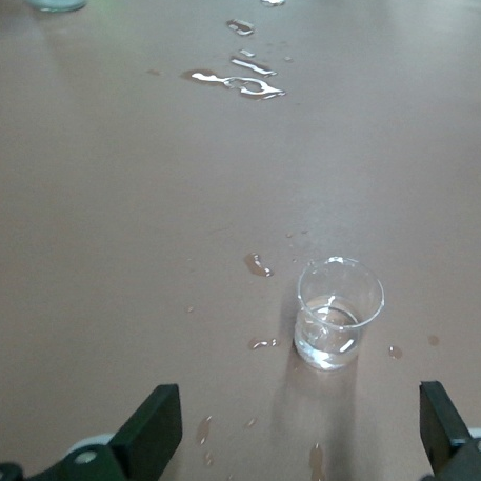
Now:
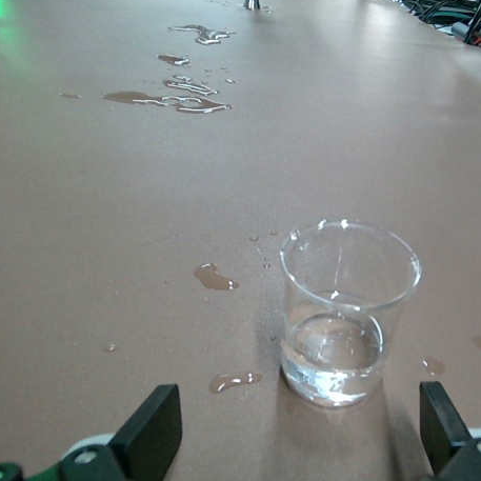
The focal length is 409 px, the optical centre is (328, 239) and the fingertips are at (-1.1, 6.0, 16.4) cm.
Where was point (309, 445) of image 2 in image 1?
[304, 391]
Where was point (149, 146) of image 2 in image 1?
[215, 135]
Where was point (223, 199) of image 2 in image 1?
[270, 196]
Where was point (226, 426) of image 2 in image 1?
[256, 371]
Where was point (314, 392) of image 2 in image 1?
[311, 359]
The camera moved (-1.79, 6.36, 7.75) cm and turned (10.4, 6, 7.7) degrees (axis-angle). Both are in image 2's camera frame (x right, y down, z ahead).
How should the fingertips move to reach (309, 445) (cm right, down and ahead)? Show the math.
Same point in image 1: (304, 391)
Lens distortion: small
Corrected for the turn = (304, 391) rotated by (-10.4, -6, -7.7) degrees = (285, 490)
Parallax in y = 490 - 445 = 45 px
Pixels from centre = 490 - 239 = 251 px
Depth = (focal length · move down - pixels from centre · move ahead) / parallax = (409 · 6.36 - 251 · 7.75) / 45 = (2601.24 - 1945.25) / 45 = 655.99 / 45 = 14.6 cm
Right of the camera = (x - centre x) · depth / focal length = (309 - 328) · 14.6 / 409 = -0.7 cm
Down from the camera = (y - centre y) · depth / focal length = (445 - 239) · 14.6 / 409 = 7.4 cm
Offset = (right, down, depth) - fingertips = (-0.7, 7.4, 14.6) - (-1.1, 6.0, 16.4) = (0.4, 1.4, -1.8) cm
Between the fingers? maybe
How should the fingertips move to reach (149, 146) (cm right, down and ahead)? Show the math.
Same point in image 1: (215, 135)
Lens distortion: small
Corrected for the turn = (215, 135) rotated by (-10.4, -6, -7.7) degrees = (163, 228)
Parallax in y = 228 - 146 = 82 px
Pixels from centre = 228 - 239 = -11 px
Depth = (focal length · move down - pixels from centre · move ahead) / parallax = (409 · 6.36 - (-11) · 7.75) / 82 = (2601.24 - (-85.25)) / 82 = 2686.49 / 82 = 32.8 cm
Right of the camera = (x - centre x) · depth / focal length = (149 - 328) · 32.8 / 409 = -14.4 cm
Down from the camera = (y - centre y) · depth / focal length = (146 - 239) · 32.8 / 409 = -7.5 cm
Offset = (right, down, depth) - fingertips = (-14.4, -7.5, 32.8) - (-1.1, 6.0, 16.4) = (-13.3, -13.5, 16.4) cm
Between the fingers? no
